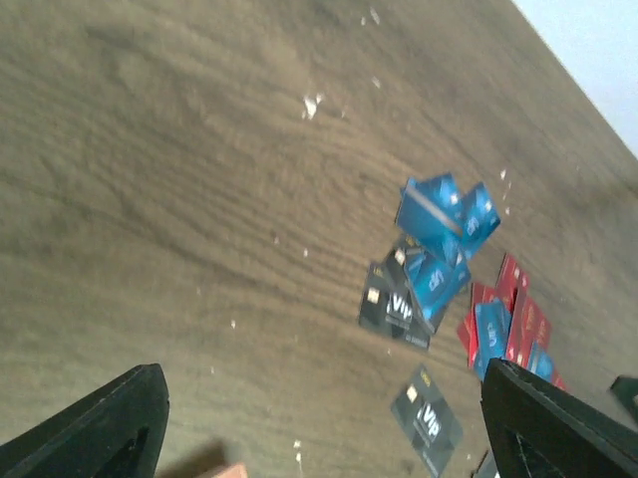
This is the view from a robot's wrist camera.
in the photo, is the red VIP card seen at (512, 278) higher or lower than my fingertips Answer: The red VIP card seen at (512, 278) is higher in the photo.
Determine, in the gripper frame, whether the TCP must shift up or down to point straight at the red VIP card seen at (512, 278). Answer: For pointing at the red VIP card seen at (512, 278), the required vertical shift in the end effector's frame is down.
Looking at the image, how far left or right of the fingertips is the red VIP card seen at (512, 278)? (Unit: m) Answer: Taken left-right from the claw, the red VIP card seen at (512, 278) is located 0.215 m to the right.
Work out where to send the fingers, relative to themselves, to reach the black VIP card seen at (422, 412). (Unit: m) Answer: For the jaws to reach the black VIP card seen at (422, 412), they need to travel 0.083 m to the right, 0.198 m down and 0.166 m forward.
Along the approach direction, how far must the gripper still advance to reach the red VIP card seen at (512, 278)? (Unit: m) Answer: Measured along the approach axis, the fingertips are short of the red VIP card seen at (512, 278) by 0.311 m.
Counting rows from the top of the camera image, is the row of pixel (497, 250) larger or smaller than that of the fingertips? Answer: The row number is smaller for pixel (497, 250).
